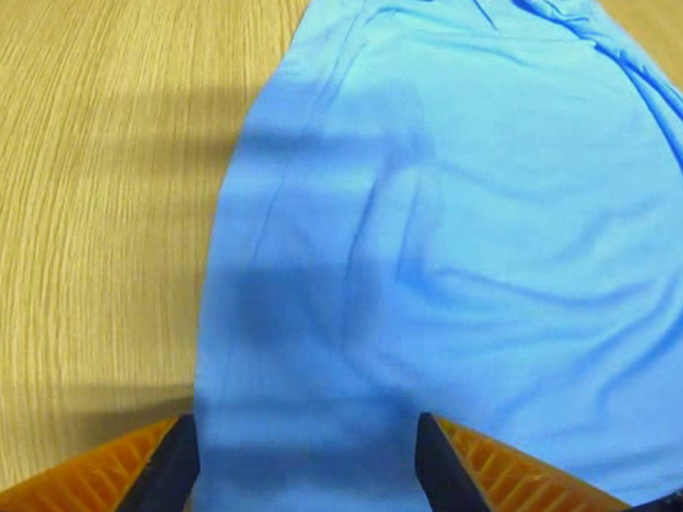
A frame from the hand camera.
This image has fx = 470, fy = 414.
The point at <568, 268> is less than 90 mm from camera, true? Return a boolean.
False
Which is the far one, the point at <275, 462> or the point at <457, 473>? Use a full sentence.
Seen from the camera, of the point at <275, 462> and the point at <457, 473> the further one is the point at <275, 462>.
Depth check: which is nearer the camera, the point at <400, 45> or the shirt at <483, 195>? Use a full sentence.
Depth-wise, of the point at <400, 45> and the shirt at <483, 195>, the nearer is the shirt at <483, 195>.
